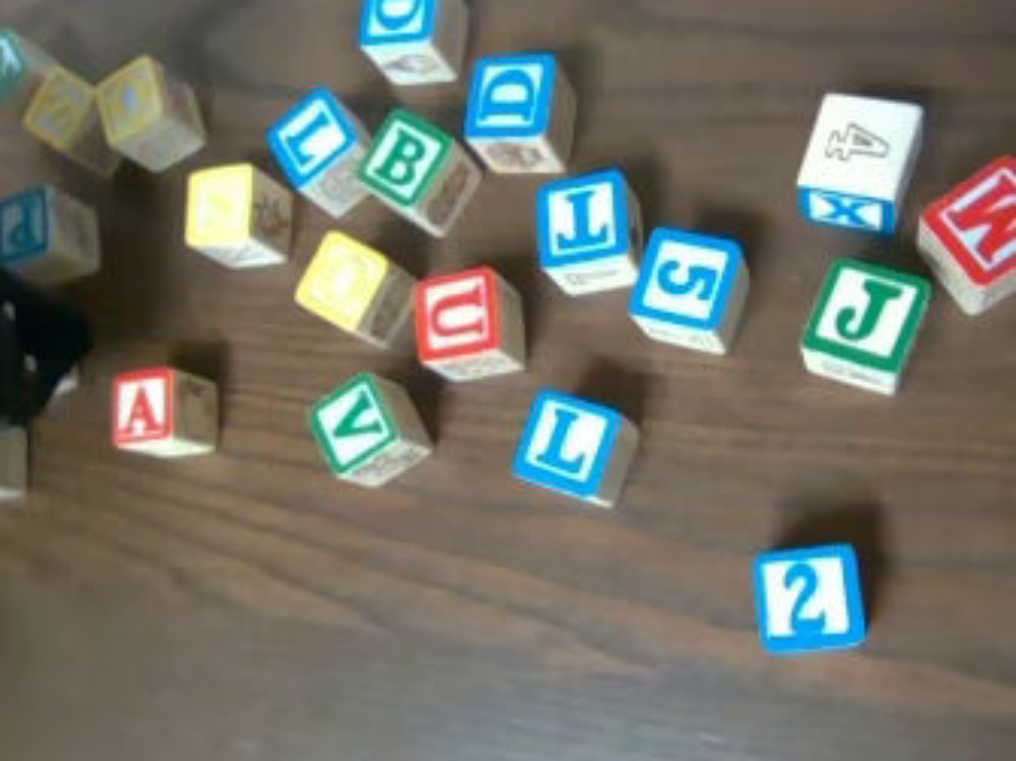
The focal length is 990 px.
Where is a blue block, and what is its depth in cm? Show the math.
Position in the image: (805, 577)
Opposite edges: (804, 551), (815, 650)
Size in pixels = sqrt((815 - 804)**2 + (650 - 551)**2) = 100 px
Actual size ~ 3.0 cm
Distance from the camera = focal length * actual size / size in pixels = 990 * 3.0 / 100 = 29.7 cm
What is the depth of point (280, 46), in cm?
41.8
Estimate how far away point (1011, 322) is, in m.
0.308
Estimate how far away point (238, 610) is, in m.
0.401
